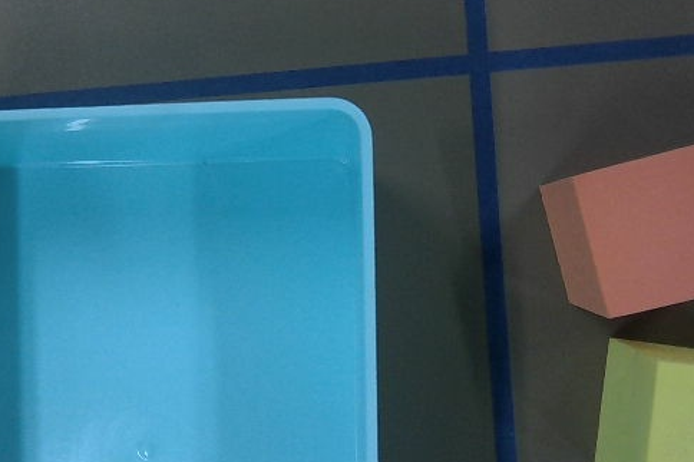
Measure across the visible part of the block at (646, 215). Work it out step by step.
Physical span ~ 6.2 cm
Opposite edges: (632, 160), (669, 305)
Span in the image = sqrt((669 - 632)**2 + (305 - 160)**2) = 150 px
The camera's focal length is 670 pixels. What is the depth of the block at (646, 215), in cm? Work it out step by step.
Depth = focal length * physical span / span in the image = 670 * 6.2 / 150 = 27.7 cm
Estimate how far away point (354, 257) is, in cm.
34.4
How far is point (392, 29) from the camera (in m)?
0.344
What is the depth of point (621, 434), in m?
0.306
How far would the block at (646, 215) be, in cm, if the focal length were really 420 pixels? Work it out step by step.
Depth = focal length * physical span / span in the image = 420 * 6.2 / 150 = 17.4 cm
